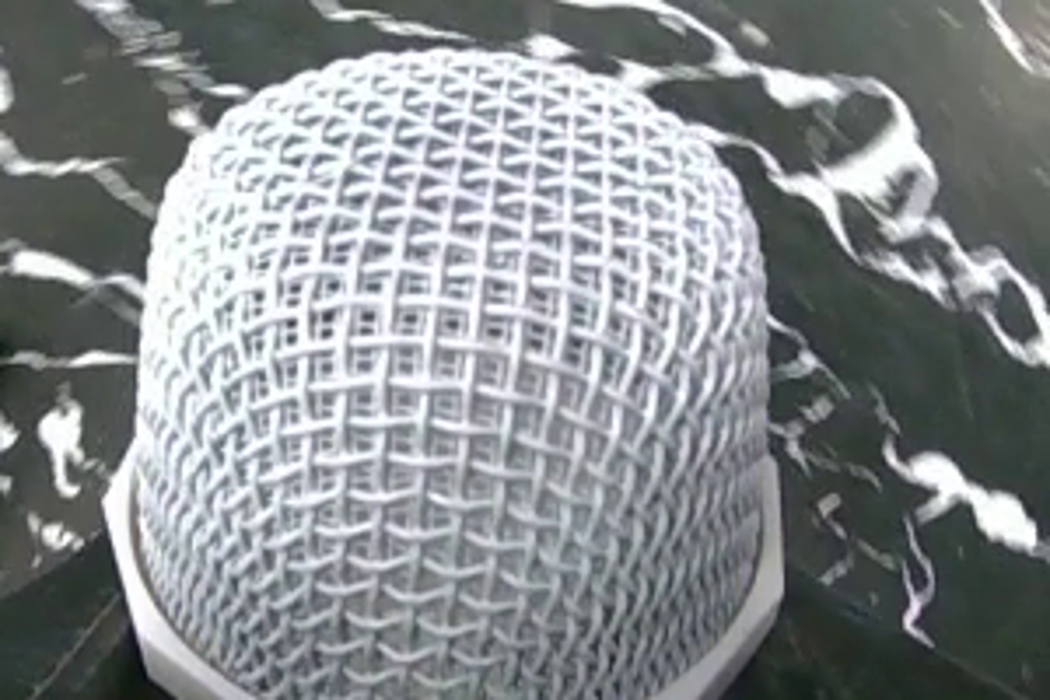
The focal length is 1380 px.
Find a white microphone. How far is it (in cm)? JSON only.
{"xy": [446, 488], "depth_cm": 8.7}
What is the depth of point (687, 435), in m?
0.091
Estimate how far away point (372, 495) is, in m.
0.088
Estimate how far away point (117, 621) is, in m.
0.099
